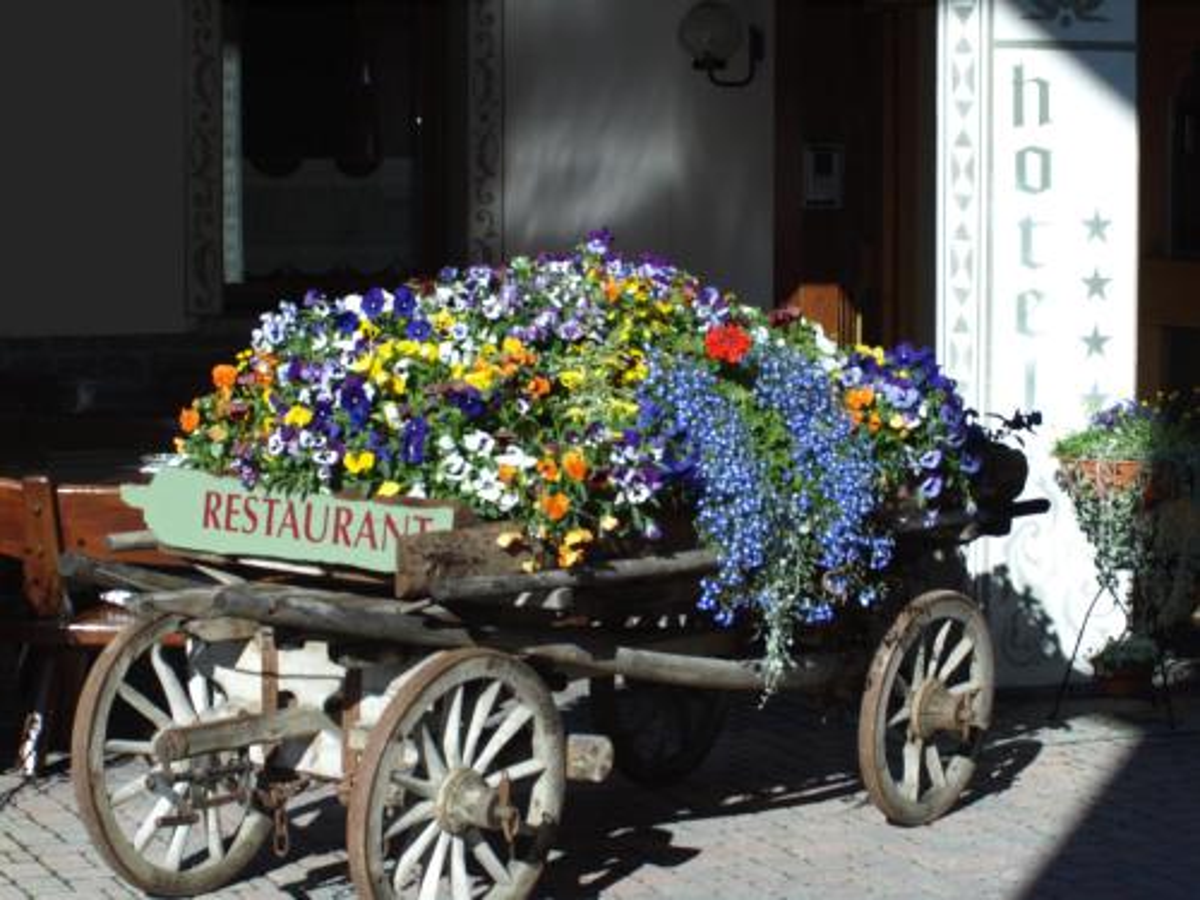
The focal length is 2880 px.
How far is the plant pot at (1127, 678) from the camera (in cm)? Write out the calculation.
Edge pixels: (1093, 680), (1152, 680)
Real size ≈ 19.6 cm
Size in the image = 1152 − 1093 = 59 px
Depth = focal length × real size ÷ size in the image = 2880 × 19.6 ÷ 59 = 956.7 cm
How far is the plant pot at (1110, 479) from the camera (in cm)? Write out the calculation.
Edge pixels: (1067, 469), (1143, 470)
Real size ≈ 24.6 cm
Size in the image = √((1143 − 1067)² + (470 − 469)²) = 76 px
Depth = focal length × real size ÷ size in the image = 2880 × 24.6 ÷ 76 = 932.2 cm
